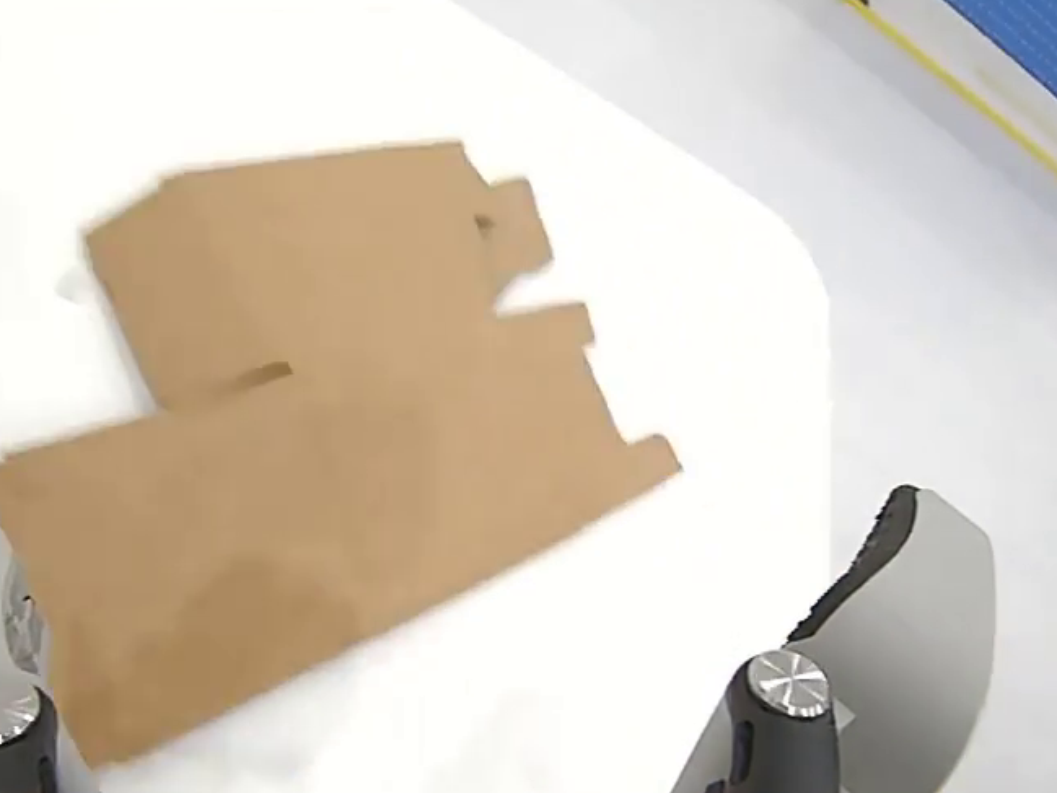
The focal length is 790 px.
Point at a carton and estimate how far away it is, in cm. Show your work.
Position in the image: (311, 430)
Edge pixels: (138, 199), (379, 633)
Size in pixels = sqrt((379 - 138)^2 + (633 - 199)^2) = 496 px
Physical size ≈ 15.4 cm
Distance from the camera = focal length * physical size / size in pixels = 790 * 15.4 / 496 = 24.5 cm
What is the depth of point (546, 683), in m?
0.243
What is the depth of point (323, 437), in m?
0.241
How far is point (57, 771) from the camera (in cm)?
8.7
